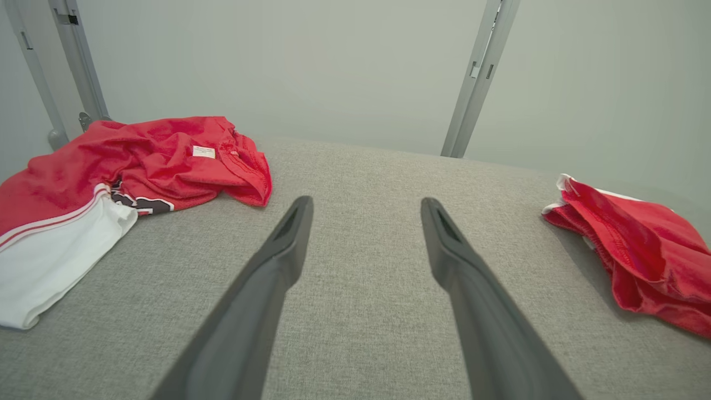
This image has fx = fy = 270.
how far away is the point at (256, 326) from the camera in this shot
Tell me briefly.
It's roughly 6.3 cm from the lens.
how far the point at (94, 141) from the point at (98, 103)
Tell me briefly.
Just about 66.5 cm.
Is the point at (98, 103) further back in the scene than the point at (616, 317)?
Yes.
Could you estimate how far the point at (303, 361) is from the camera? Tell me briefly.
The point at (303, 361) sits about 17.4 cm away.
